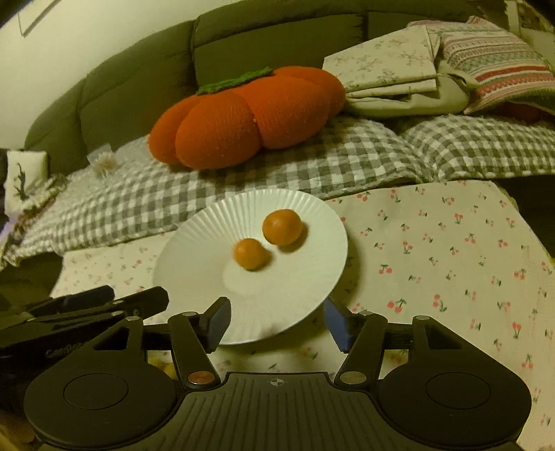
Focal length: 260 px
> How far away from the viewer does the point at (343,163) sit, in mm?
About 351mm.
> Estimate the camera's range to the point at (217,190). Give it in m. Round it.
About 0.37m.
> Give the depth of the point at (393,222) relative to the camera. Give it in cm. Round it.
About 30cm.
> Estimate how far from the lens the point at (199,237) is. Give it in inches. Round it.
About 12in.
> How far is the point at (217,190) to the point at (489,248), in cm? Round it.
About 37cm.
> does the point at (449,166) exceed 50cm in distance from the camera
No.
